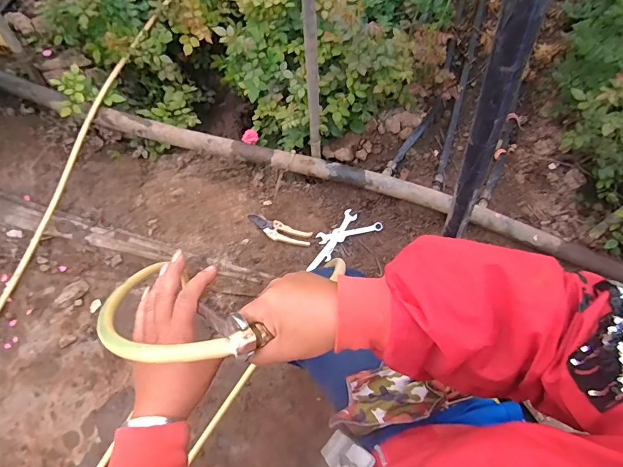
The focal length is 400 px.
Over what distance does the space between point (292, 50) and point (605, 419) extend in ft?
3.675

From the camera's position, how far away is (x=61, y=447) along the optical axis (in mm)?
878

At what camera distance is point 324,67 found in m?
1.146

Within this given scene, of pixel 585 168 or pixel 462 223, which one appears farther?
pixel 585 168

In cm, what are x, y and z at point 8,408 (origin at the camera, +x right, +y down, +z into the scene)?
(-65.1, 37.8, 92.5)

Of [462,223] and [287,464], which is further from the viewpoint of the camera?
[287,464]

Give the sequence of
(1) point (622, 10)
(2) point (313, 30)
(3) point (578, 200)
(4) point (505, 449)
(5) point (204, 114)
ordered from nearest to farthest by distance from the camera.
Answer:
(4) point (505, 449) → (2) point (313, 30) → (1) point (622, 10) → (3) point (578, 200) → (5) point (204, 114)

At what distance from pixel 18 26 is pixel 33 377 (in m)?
0.994

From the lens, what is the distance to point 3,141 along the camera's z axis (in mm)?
1180

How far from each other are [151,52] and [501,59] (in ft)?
3.730

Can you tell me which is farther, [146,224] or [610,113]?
[146,224]

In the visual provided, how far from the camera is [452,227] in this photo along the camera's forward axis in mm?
581

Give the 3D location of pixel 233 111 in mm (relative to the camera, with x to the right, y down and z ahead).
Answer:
(-293, -467, 1557)

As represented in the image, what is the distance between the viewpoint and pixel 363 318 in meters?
0.319

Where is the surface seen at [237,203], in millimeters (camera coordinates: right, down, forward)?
(-200, -81, 1115)

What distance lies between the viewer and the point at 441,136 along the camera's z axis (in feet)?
3.803

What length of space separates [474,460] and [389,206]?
2.804 ft

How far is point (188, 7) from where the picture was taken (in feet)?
3.929

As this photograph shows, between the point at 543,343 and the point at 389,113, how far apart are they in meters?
0.940

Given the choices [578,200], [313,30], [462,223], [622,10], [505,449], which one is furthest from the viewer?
[578,200]

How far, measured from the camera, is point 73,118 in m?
1.184

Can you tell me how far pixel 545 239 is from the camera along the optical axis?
98.5 centimetres

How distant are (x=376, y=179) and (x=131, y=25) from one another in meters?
0.841
